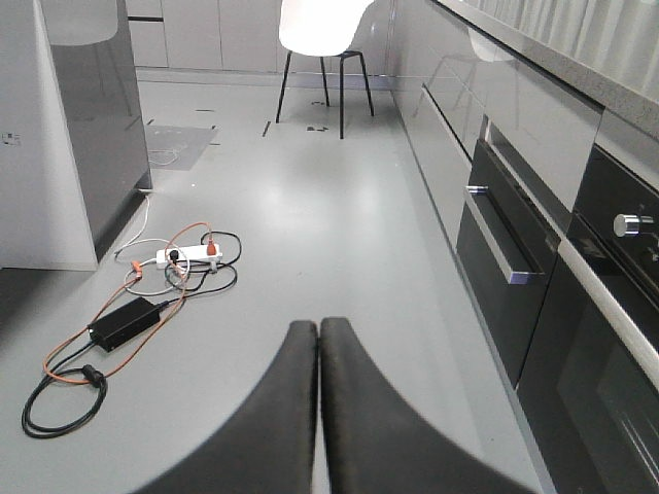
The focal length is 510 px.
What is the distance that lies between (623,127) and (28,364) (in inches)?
57.84

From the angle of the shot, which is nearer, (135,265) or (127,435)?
(127,435)

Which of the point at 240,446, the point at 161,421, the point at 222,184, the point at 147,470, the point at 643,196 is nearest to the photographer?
the point at 240,446

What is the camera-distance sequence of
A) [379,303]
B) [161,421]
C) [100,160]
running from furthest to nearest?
1. [100,160]
2. [379,303]
3. [161,421]

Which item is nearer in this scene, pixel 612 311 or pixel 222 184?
pixel 612 311

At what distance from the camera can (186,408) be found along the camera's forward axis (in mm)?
1268

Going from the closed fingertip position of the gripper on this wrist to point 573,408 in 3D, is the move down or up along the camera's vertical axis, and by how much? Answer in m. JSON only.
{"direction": "down", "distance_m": 0.303}

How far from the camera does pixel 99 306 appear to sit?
5.266ft

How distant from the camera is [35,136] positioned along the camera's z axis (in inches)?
60.00

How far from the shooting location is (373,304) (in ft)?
5.381

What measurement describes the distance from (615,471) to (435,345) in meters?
0.676

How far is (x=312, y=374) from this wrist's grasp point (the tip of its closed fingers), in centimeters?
2.6

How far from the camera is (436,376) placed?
1354 mm

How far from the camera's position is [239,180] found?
2.456 m

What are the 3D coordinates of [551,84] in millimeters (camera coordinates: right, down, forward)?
(472, -284, 1030)

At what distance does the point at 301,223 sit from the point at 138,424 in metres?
1.063

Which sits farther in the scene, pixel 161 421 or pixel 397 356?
pixel 397 356

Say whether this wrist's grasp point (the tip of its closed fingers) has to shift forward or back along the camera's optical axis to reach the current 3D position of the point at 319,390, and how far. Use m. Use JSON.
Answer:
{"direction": "back", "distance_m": 0.021}

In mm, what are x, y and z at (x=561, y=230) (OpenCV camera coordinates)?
(469, 8, 979)

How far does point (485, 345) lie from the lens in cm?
146.0

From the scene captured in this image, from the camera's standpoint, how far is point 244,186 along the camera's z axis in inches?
94.58

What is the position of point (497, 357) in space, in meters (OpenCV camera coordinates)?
(0.491, 0.357, 1.386)

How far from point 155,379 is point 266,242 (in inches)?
29.57

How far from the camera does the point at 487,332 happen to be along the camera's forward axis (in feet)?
4.828

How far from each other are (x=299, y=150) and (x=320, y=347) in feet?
9.134

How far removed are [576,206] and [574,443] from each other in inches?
16.99

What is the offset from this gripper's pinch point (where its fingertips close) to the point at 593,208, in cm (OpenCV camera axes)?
(46.0, -5.9, 73.1)
